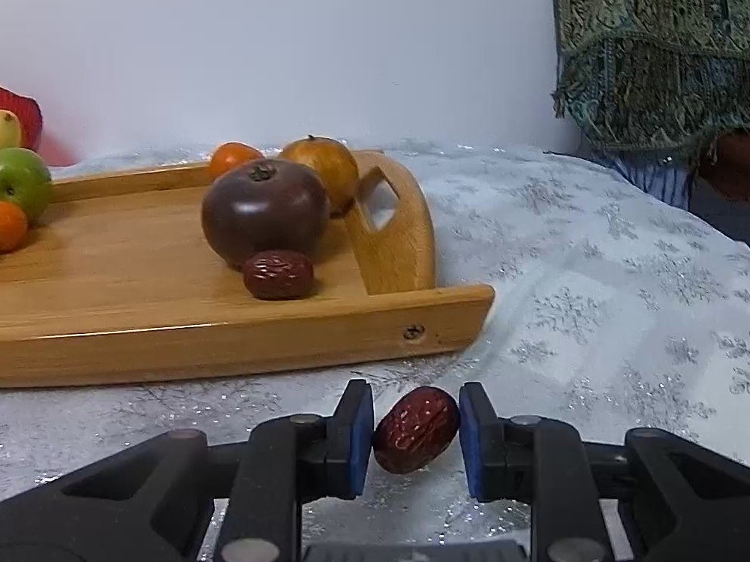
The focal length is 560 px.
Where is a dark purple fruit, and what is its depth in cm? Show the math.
Pixel: (270, 204)
Edges: (201, 225), (327, 197)
Apparent size = √((327 - 201)² + (225 - 197)²) = 129 px
Real size ≈ 6.3 cm
Distance from the camera = focal length · real size / apparent size = 560 · 6.3 / 129 = 27.3 cm
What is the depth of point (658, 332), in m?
0.240
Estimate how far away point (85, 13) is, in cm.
60.7
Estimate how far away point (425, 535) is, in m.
0.145
